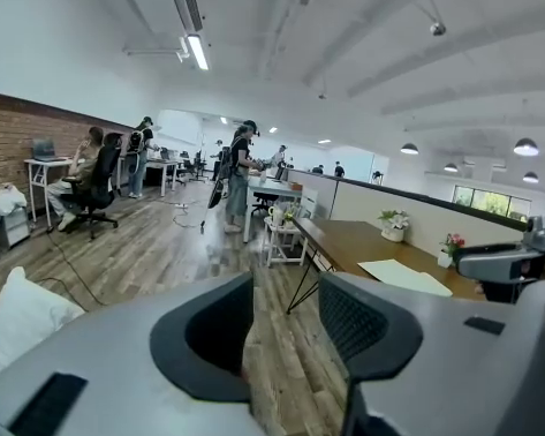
Need to know the nearer one: the spot at pixel column 370, row 148 or the spot at pixel column 274, row 49. Use a full sentence. Answer: Between the spot at pixel column 370, row 148 and the spot at pixel column 274, row 49, the one closer to the camera is the spot at pixel column 274, row 49.
Need to know the nearer one: the spot at pixel column 380, row 167 or the spot at pixel column 255, row 213. Use a full sentence. Answer: Between the spot at pixel column 380, row 167 and the spot at pixel column 255, row 213, the one closer to the camera is the spot at pixel column 255, row 213.
Need to know the nearer one: the spot at pixel column 393, row 205 or the spot at pixel column 191, row 128. Use a full sentence. Answer: Between the spot at pixel column 393, row 205 and the spot at pixel column 191, row 128, the one closer to the camera is the spot at pixel column 393, row 205.
quick q: the spot at pixel column 410, row 114 under 1m from the cam? Write 1 for yes and 0 for no. Answer: 0
